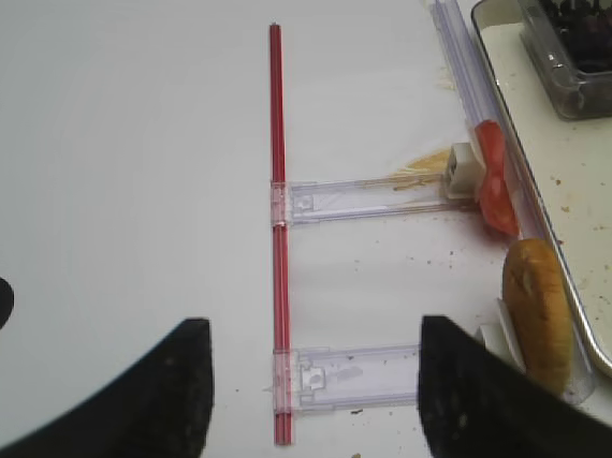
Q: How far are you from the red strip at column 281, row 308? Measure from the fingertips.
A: Around 0.215 metres, I'd say.
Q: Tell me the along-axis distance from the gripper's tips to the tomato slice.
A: I'd say 0.214 metres.
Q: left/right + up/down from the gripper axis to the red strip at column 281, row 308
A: Move the gripper 0.019 metres left and 0.096 metres down.
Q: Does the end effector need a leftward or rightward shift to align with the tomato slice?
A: The tomato slice? right.
